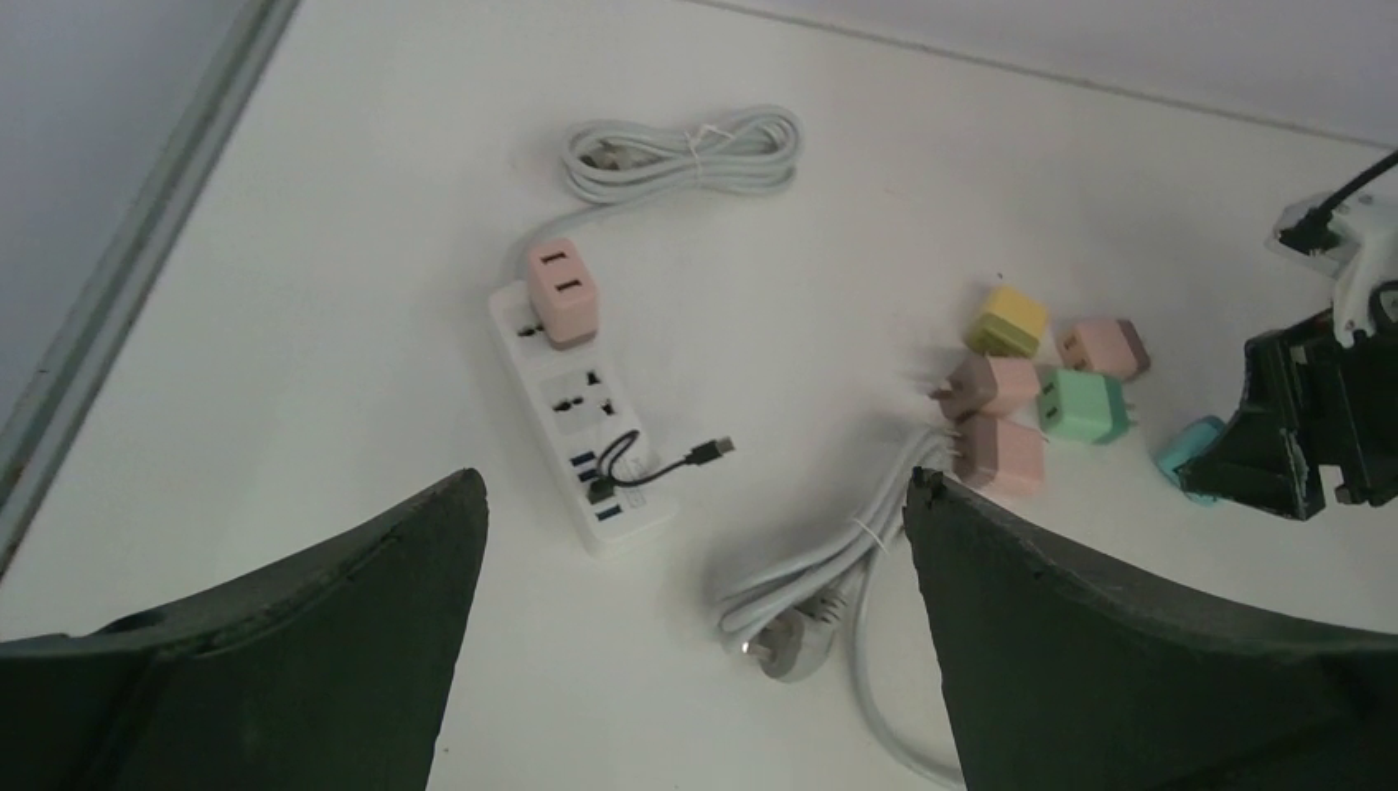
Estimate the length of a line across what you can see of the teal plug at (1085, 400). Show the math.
Real size ~ 4.4 cm
Endpoints: (1080, 440), (1090, 373)
Size in pixels = sqrt((1090 - 1080)**2 + (440 - 373)**2) = 68 px
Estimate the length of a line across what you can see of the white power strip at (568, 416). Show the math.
Real size ~ 5.1 cm
Endpoints: (536, 431), (623, 391)
Size in pixels = sqrt((623 - 536)**2 + (431 - 391)**2) = 96 px
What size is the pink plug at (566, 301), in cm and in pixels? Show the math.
Real size ~ 5.5 cm
Endpoints: (540, 244), (585, 341)
Size in pixels = sqrt((585 - 540)**2 + (341 - 244)**2) = 107 px
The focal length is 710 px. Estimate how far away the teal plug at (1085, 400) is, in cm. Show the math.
Depth = focal length * real size / size in pixels = 710 * 4.4 / 68 = 45.9 cm
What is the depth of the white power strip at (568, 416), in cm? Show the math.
Depth = focal length * real size / size in pixels = 710 * 5.1 / 96 = 37.7 cm
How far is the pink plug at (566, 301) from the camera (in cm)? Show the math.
Depth = focal length * real size / size in pixels = 710 * 5.5 / 107 = 36.5 cm
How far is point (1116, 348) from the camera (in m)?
0.470
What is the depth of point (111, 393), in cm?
36.3
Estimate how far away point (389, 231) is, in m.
0.437
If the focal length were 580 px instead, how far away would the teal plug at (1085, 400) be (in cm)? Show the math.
Depth = focal length * real size / size in pixels = 580 * 4.4 / 68 = 37.5 cm
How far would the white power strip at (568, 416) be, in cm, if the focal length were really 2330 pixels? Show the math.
Depth = focal length * real size / size in pixels = 2330 * 5.1 / 96 = 123.8 cm
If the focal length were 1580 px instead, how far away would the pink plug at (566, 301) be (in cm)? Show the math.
Depth = focal length * real size / size in pixels = 1580 * 5.5 / 107 = 81.2 cm
